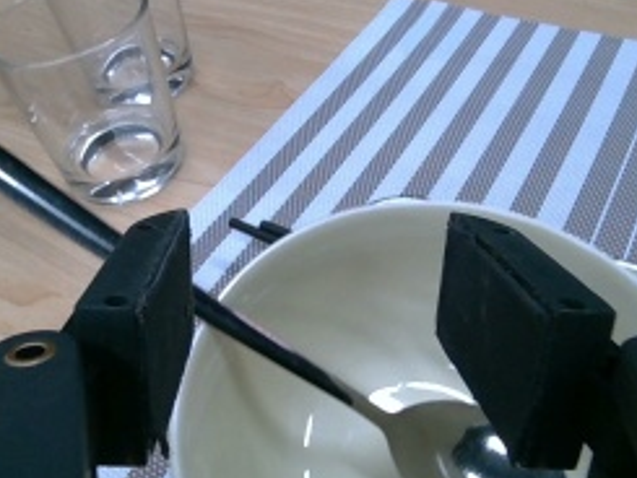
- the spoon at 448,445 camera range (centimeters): 15.9
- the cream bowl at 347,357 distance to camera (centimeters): 19.1
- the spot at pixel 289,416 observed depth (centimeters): 17.6
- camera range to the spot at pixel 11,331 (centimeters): 23.0
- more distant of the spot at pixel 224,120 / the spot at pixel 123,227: spot at pixel 224,120
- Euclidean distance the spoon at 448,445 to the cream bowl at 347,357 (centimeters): 4.5
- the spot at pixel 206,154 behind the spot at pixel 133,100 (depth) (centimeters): 5.3
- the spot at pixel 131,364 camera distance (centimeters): 6.6
